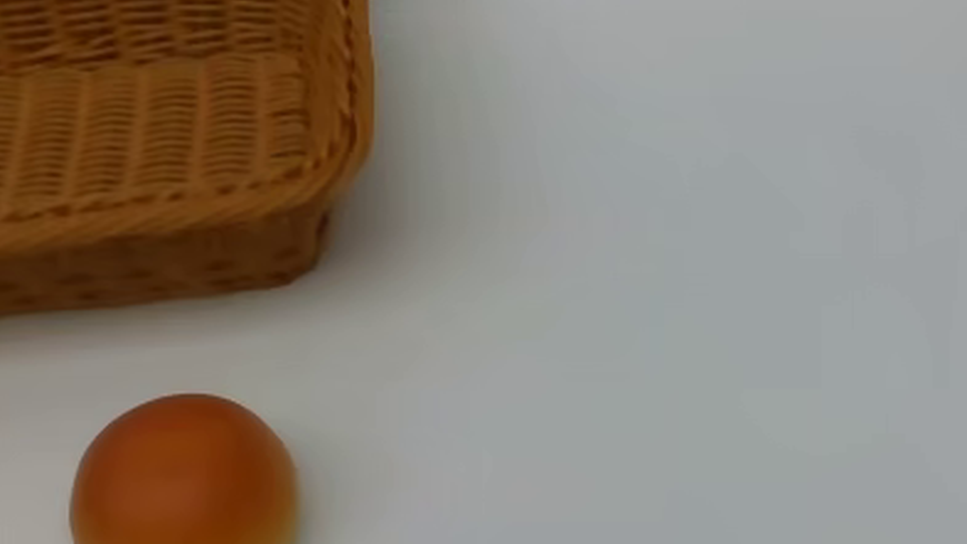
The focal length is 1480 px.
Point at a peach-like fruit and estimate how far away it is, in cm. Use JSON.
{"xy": [188, 503], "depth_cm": 42.2}
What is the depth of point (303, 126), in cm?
58.7
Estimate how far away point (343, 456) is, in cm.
48.6
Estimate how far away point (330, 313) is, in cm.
53.1
